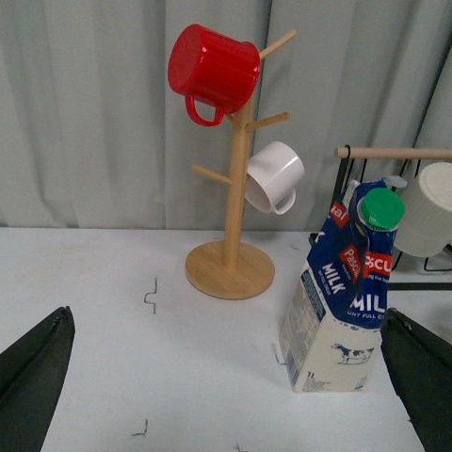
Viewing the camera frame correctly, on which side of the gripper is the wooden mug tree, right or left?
right
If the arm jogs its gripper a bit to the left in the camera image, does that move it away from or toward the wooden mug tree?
away from
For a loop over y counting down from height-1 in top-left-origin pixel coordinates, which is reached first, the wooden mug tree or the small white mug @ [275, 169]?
the wooden mug tree
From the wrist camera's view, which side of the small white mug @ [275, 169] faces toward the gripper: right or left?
left
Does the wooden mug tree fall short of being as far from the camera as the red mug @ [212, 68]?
no
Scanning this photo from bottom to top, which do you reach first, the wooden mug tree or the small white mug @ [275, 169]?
the wooden mug tree
